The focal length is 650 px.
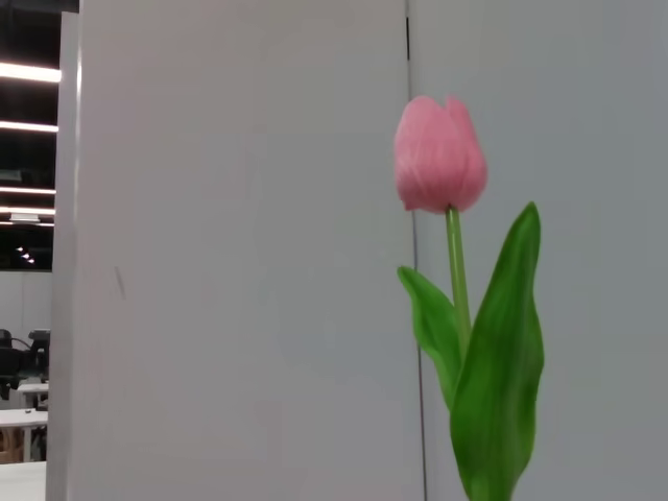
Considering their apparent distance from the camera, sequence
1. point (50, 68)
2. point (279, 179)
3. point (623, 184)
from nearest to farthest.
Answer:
point (623, 184) < point (279, 179) < point (50, 68)

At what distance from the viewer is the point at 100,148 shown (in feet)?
2.17

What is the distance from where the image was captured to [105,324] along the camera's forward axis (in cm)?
65.3

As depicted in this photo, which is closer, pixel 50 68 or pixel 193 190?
pixel 193 190

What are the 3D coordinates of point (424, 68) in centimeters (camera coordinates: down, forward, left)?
(-21.3, 78.7, -13.0)

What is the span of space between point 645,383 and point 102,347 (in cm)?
49.9

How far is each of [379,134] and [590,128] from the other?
248mm

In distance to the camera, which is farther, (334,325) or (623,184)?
(334,325)

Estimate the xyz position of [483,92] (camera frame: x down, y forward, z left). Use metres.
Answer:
(-0.167, 0.712, -0.182)

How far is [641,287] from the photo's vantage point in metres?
0.55

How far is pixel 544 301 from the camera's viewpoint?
2.105 feet

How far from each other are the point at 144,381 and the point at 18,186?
5.10 metres

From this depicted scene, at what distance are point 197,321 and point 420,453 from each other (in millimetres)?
310

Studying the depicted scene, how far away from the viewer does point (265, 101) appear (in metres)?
0.73

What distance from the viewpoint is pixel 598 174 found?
0.59m

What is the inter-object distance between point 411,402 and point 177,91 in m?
0.44

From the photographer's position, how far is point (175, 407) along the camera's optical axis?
0.67m

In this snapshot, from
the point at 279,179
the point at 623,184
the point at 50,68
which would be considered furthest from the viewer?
the point at 50,68

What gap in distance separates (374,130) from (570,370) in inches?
13.58

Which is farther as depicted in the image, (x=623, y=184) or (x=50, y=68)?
(x=50, y=68)

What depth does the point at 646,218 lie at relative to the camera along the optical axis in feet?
1.80

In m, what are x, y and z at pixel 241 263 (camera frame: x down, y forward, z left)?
(0.021, 0.707, 0.082)

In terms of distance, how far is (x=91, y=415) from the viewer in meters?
0.64
